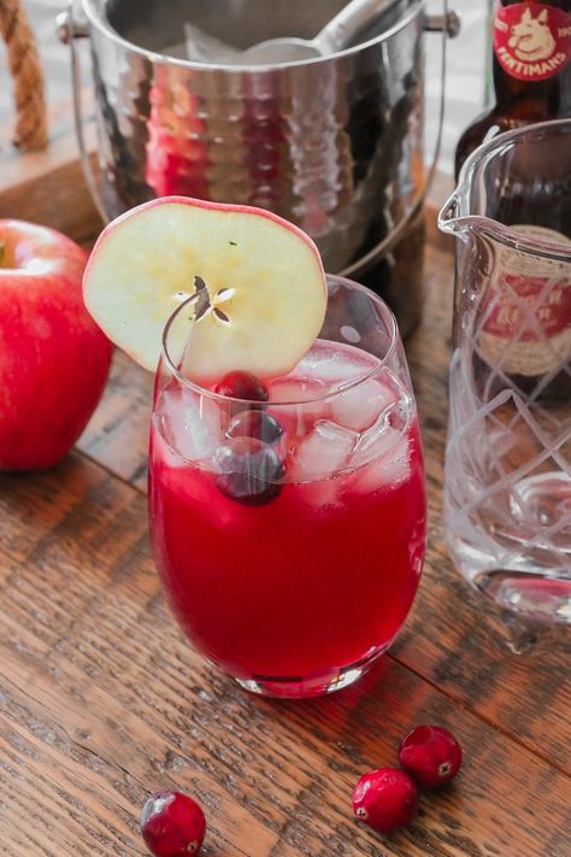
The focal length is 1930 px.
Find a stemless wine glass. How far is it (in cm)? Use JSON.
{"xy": [294, 504], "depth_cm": 57.4}
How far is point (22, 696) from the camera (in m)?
0.64
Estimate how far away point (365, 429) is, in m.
0.58
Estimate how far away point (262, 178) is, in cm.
72.6
